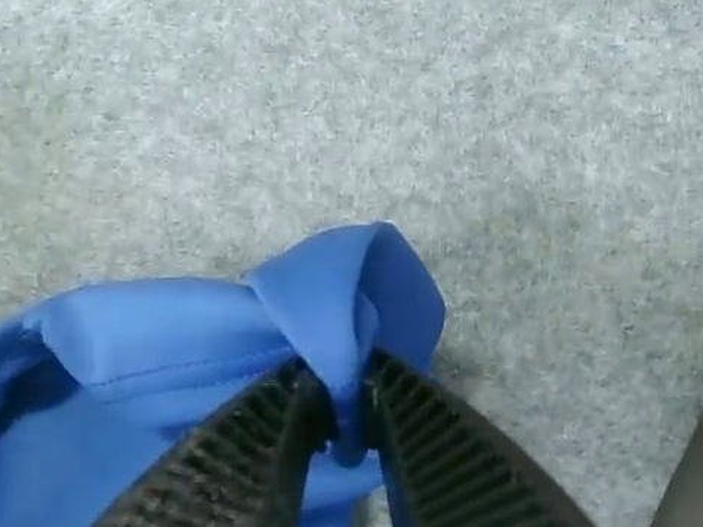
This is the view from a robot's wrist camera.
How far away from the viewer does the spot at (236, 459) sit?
Depth: 3.9 in.
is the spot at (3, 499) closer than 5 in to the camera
no
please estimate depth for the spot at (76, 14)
It's roughly 9.4 in from the lens.
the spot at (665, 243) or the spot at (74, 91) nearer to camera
The spot at (665, 243), it seems.
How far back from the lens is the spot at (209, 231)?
8.4 in or so.
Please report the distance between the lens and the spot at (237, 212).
Roughly 8.4 in from the viewpoint.
